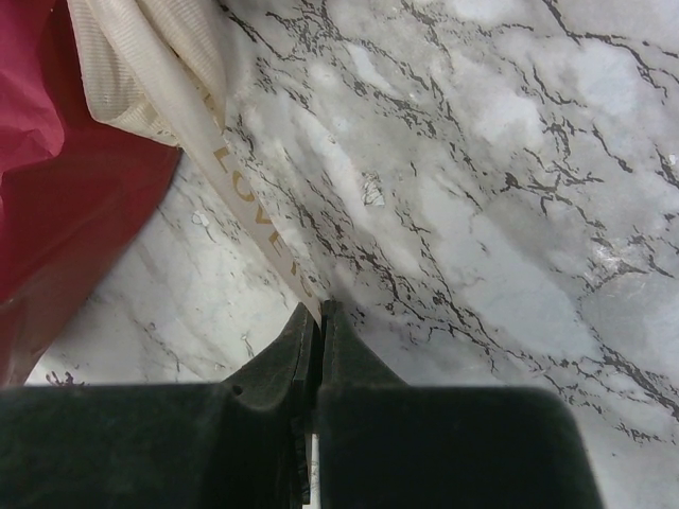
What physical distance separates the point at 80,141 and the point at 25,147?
0.013 metres

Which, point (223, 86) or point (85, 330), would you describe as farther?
point (85, 330)

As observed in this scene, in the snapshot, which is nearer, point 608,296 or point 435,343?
point 608,296

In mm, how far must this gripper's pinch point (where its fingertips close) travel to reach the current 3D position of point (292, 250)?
25

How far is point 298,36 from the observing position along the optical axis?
0.432 feet

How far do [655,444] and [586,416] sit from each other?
0.022 meters

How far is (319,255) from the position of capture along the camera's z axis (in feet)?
0.489

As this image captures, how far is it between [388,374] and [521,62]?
0.311 ft

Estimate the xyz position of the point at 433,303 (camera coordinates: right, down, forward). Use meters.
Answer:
(0.031, 0.016, 0.141)

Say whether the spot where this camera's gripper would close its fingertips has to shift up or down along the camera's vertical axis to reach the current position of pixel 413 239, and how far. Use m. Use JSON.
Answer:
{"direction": "up", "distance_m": 0.026}

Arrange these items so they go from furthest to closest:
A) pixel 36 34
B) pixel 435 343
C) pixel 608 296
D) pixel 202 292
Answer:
pixel 202 292
pixel 435 343
pixel 608 296
pixel 36 34

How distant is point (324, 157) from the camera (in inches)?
5.49

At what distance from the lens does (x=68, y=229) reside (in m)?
0.134

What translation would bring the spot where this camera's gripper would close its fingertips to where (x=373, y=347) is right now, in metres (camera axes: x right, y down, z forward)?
(0.017, 0.013, 0.003)

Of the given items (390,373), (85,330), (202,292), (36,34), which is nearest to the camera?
(390,373)

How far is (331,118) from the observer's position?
0.135 meters

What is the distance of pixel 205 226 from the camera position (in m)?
0.160

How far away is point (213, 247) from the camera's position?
0.161 m

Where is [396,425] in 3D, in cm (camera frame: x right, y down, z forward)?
(0.4, 1.3, 3.1)

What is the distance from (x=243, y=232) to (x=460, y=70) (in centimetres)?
9.2

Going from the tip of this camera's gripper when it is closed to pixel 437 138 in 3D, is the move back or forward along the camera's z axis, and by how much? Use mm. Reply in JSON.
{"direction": "back", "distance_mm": 22}

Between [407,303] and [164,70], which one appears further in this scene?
[407,303]

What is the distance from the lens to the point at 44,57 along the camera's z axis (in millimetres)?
105

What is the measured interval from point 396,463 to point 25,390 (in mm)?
30

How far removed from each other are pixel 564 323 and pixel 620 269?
0.023 metres

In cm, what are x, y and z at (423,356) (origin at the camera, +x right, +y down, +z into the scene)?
(2.9, 3.5, 14.7)

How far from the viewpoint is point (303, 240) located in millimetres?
150
